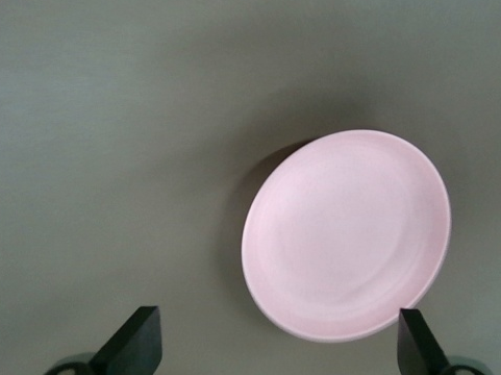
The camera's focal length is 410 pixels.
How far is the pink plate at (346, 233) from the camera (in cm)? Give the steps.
Real size ≈ 20.3 cm
Opposite edges: (266, 315), (425, 156)
Size in pixels = √((425 − 266)² + (315 − 156)²) = 225 px
Depth = focal length × real size ÷ size in pixels = 410 × 20.3 ÷ 225 = 37.0 cm
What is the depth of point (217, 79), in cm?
32.8
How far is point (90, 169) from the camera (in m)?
0.320
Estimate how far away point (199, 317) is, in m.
0.377
